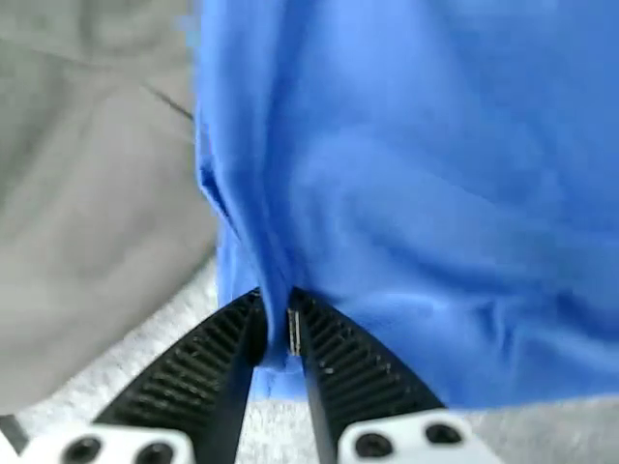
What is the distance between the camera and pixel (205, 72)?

4.8 in or so.

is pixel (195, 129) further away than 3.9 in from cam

yes

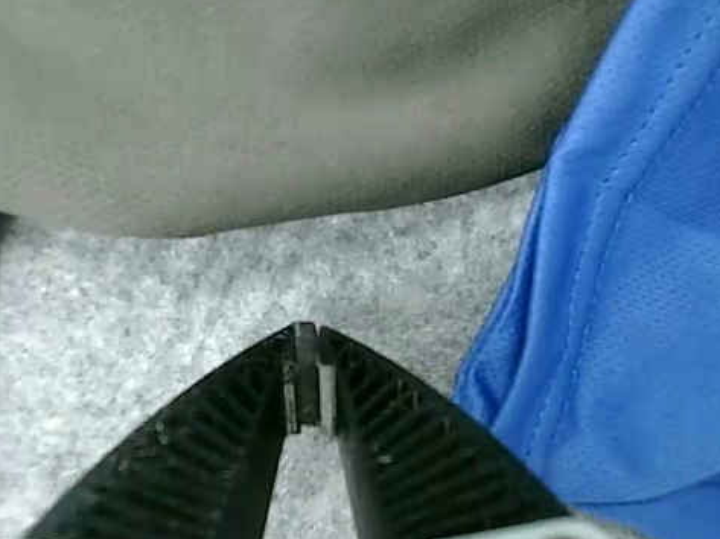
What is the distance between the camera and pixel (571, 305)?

5.2 in or so.

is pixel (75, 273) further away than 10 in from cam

no

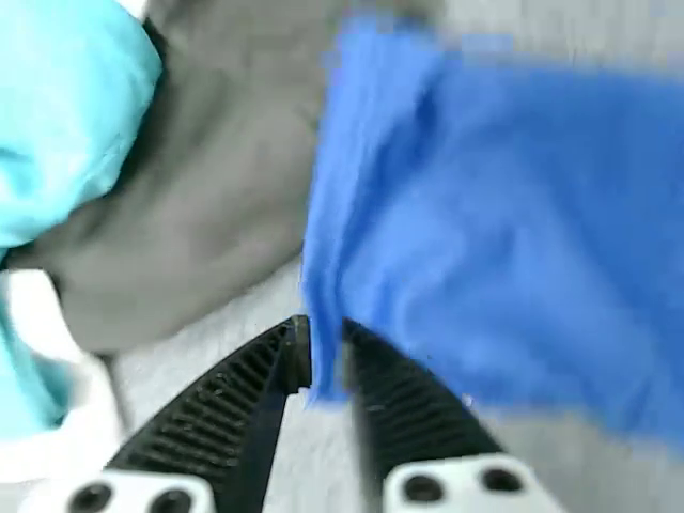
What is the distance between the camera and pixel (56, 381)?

8.9 in or so.

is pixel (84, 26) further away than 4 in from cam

yes

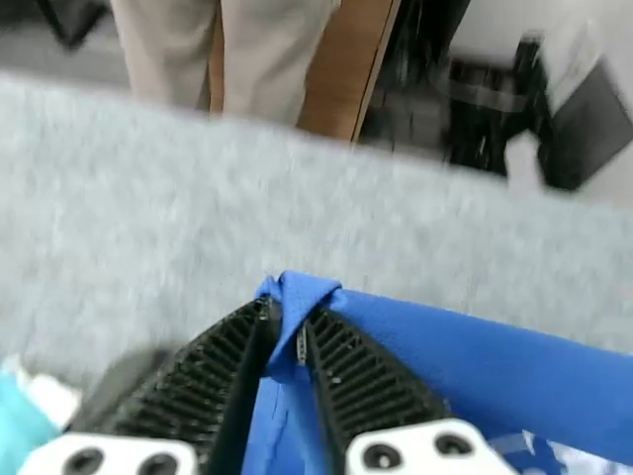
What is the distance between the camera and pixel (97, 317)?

10.3 in or so.

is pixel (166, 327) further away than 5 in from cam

yes

